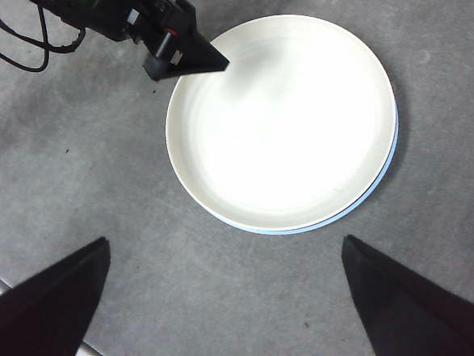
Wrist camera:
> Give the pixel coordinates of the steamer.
Not in this picture
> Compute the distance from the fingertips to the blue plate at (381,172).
8.3 inches
